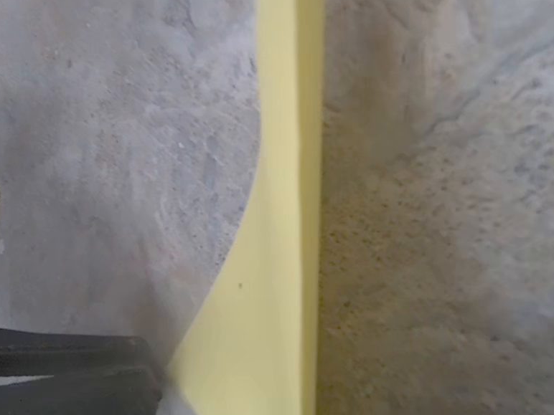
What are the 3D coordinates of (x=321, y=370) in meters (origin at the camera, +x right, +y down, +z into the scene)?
(0.011, 0.036, 0.115)

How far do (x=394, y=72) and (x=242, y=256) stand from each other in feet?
0.193

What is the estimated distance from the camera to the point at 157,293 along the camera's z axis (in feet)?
0.531

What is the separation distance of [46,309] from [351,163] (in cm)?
18.2

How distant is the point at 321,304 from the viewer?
0.113 metres

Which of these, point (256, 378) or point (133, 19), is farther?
point (133, 19)

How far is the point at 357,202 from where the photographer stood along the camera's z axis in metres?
0.104

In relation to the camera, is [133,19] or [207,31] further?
[133,19]

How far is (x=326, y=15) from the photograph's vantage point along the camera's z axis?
10.5cm

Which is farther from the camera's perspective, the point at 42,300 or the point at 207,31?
the point at 42,300

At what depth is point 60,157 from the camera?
0.203 metres

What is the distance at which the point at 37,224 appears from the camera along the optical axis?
22.6 cm

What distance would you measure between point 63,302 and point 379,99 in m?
0.172

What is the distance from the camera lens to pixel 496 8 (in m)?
0.081

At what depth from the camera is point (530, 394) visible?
0.082 meters

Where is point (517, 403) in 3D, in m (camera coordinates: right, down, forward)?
(0.043, 0.033, 0.084)

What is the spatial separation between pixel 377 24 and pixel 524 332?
61mm

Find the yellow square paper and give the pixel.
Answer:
[284,127]
